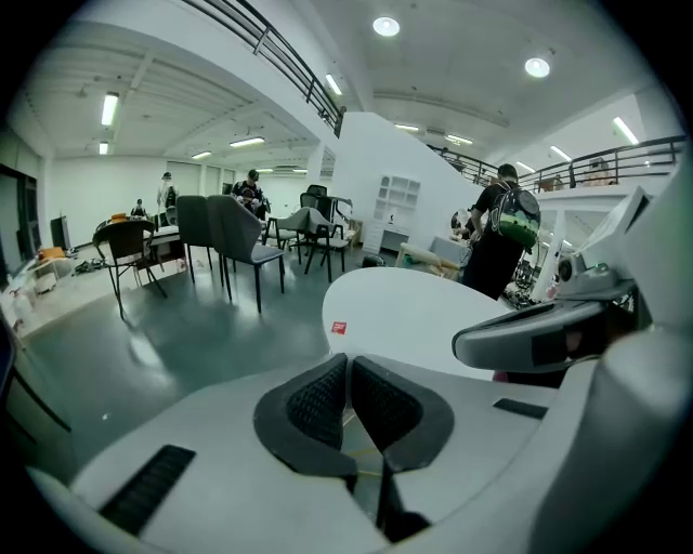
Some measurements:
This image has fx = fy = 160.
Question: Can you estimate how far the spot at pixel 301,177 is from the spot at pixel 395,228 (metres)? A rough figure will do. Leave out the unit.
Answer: 5.0

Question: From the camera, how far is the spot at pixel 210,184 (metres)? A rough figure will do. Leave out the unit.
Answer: 4.7

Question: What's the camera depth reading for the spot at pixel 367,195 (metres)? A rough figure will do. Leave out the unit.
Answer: 4.2

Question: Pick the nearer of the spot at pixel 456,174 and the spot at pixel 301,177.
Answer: spot at pixel 456,174

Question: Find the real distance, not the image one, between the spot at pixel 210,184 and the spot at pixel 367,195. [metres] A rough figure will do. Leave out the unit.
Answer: 5.9

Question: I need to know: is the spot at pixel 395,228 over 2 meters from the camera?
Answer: Yes.

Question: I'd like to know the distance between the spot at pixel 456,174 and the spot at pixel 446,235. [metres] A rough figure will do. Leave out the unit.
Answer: 1.6

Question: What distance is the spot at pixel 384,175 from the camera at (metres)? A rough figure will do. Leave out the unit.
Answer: 3.9

